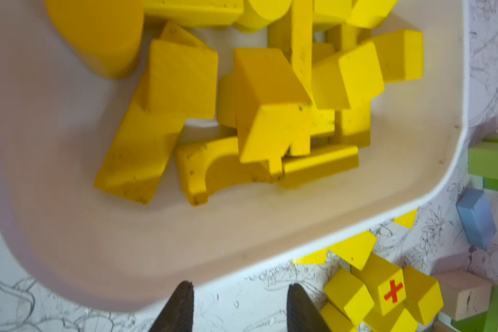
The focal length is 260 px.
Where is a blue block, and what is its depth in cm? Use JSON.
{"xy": [473, 206], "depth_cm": 27.2}
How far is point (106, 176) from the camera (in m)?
0.132
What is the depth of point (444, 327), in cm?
28.0
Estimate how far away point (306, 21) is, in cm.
15.2
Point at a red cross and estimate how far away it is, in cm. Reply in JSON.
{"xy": [394, 287], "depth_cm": 21.1}
